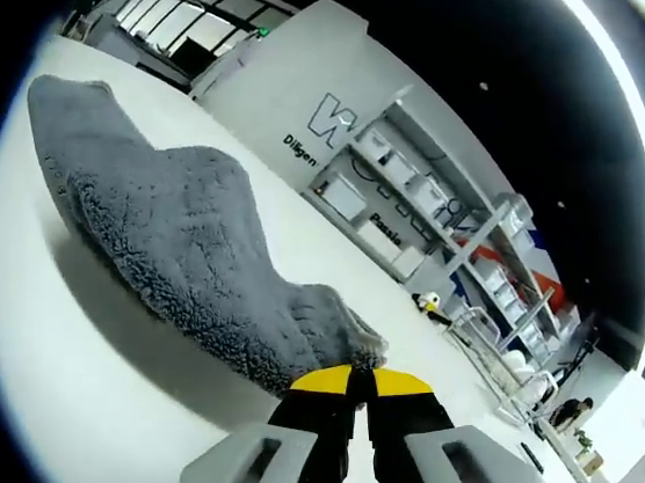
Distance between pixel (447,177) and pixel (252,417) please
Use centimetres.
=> 284.9
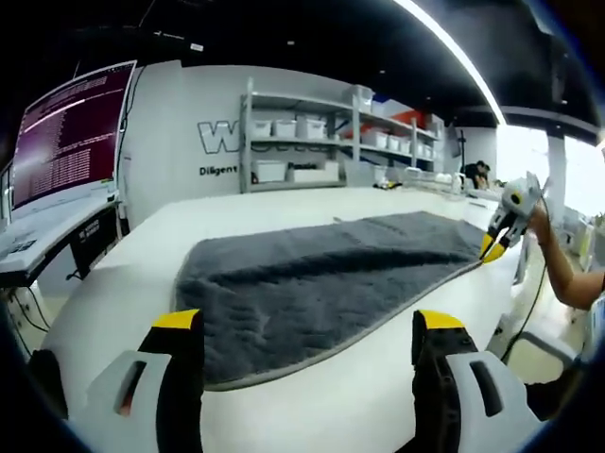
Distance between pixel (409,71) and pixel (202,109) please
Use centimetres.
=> 335.5
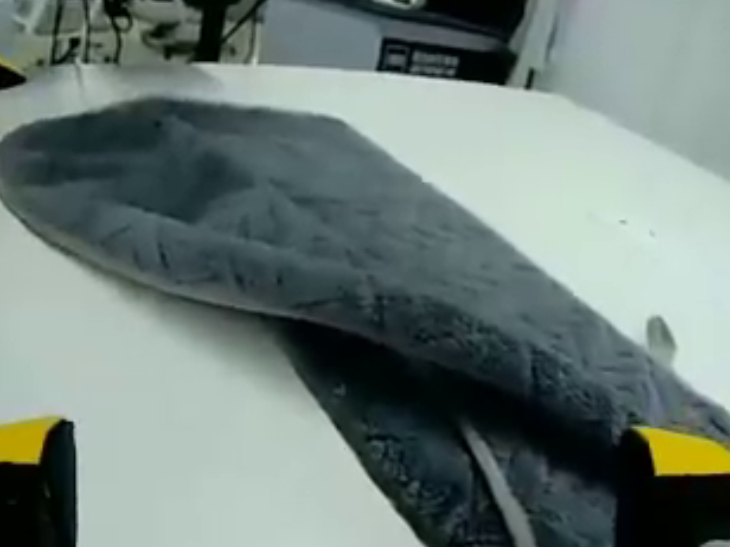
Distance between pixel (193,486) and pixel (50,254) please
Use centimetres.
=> 14.5
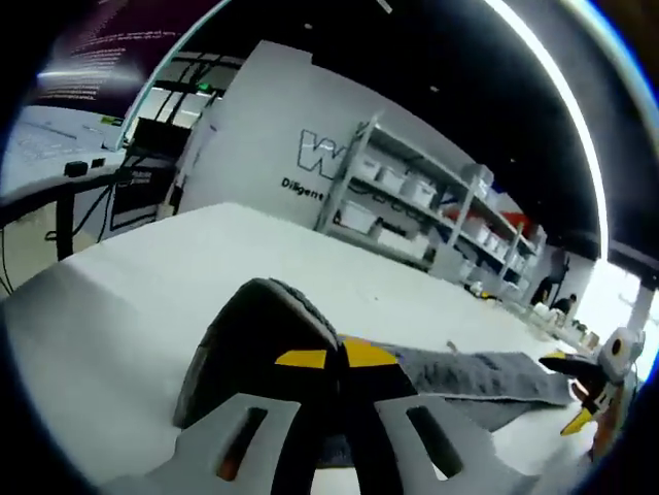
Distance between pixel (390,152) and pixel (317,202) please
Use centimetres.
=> 113.9
